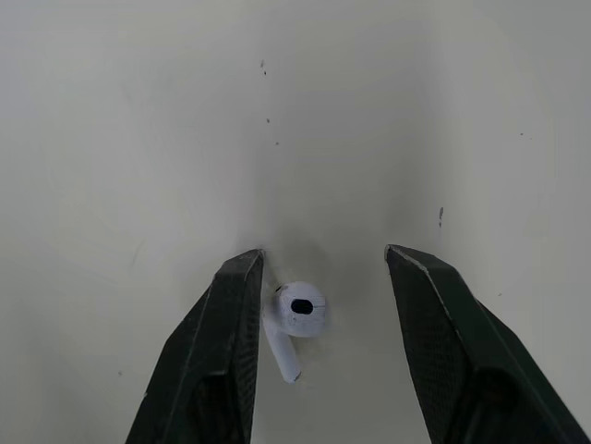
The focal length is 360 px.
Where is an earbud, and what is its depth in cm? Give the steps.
Location: (294, 312)
Edge pixels: (274, 354), (310, 284)
Size in the image = √((310 - 274)² + (354 - 284)²) = 79 px
Actual size ≈ 2.3 cm
Distance = focal length × actual size / size in the image = 360 × 2.3 / 79 = 10.5 cm
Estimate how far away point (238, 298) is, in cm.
7.3
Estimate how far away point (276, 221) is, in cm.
10.3
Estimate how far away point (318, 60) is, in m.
0.096
